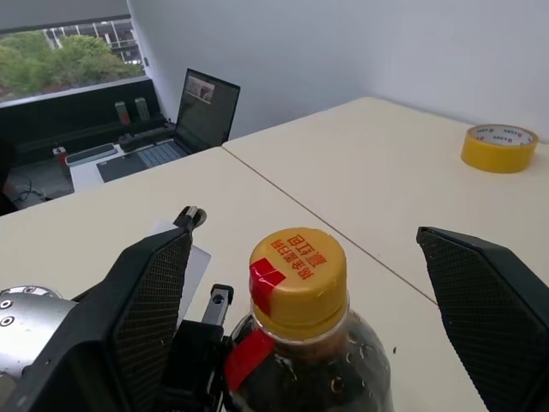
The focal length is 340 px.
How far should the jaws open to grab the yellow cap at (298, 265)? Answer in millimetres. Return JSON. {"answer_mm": 26}
